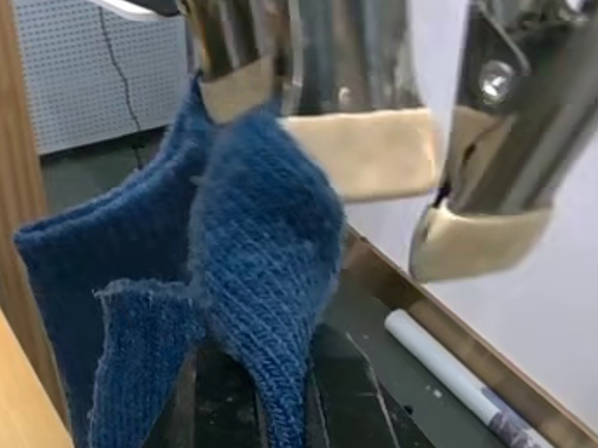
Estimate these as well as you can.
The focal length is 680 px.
Q1. How far is it from the blue sock at pixel (240, 271) over to the point at (249, 141)? Report lengths in centimeters. Return JSON.
A1. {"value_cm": 1.6}

Q2. Distance to the point at (477, 415) exceeds distance to the point at (240, 356) by how much? Report lengths in centimeters. Return JSON.
A2. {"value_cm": 98.8}

Q3. Find the distance between the point at (400, 158) and the point at (240, 356). Report lengths in centimeters. Return JSON.
A3. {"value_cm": 3.3}

Q4. please estimate depth for the blue sock at pixel (240, 271)
Report lengths in centimeters. Return JSON.
A4. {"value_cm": 7.7}

Q5. What depth would a depth sensor at the camera report for the point at (249, 141)? Report lengths in centimeters. Return JSON.
A5. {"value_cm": 8.1}

